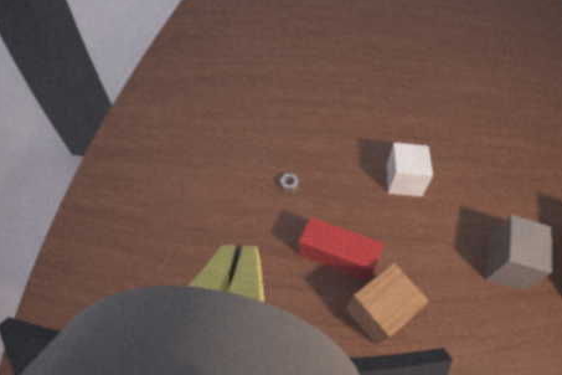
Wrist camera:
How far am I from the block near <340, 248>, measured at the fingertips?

I estimate 213 mm.

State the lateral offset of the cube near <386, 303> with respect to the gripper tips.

From here, 115 mm right.

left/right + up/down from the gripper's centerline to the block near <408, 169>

Correction is 168 mm right and 6 mm up.

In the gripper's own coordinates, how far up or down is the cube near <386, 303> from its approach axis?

The cube near <386, 303> is 98 mm down.

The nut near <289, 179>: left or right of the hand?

I'm going with right.

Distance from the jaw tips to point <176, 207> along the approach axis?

It's 268 mm.

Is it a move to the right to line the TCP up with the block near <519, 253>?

Yes

